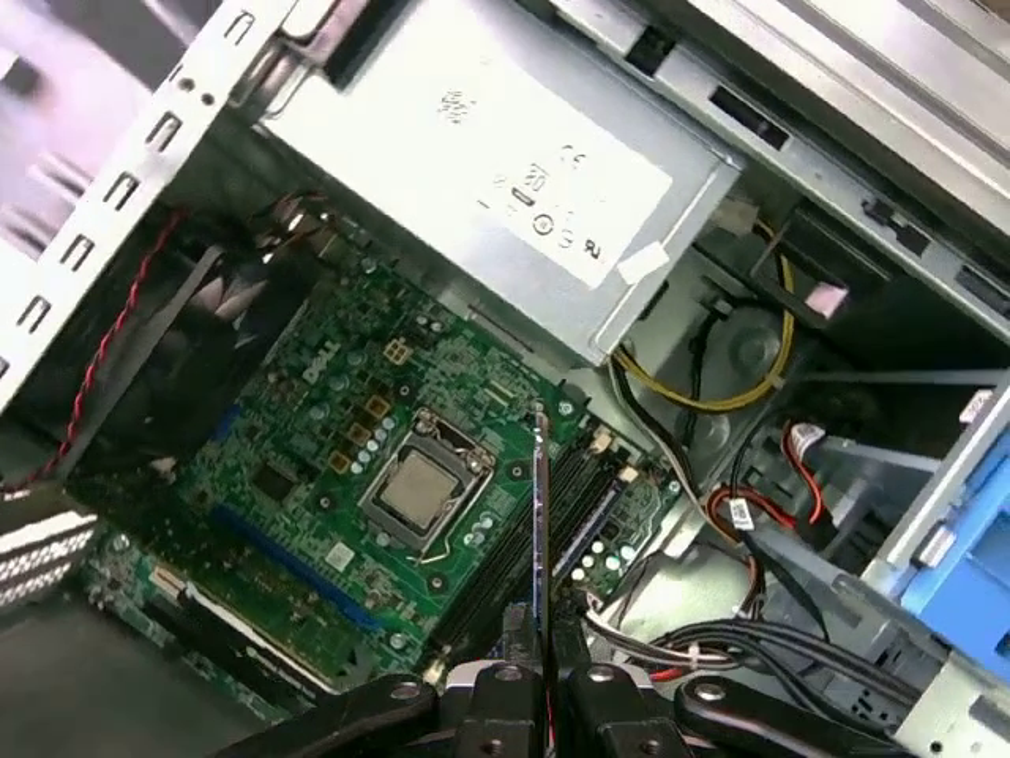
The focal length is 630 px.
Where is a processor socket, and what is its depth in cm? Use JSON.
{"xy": [436, 472], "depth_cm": 33.4}
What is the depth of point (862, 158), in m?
0.182
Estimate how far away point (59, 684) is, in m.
0.288
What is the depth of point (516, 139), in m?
0.196
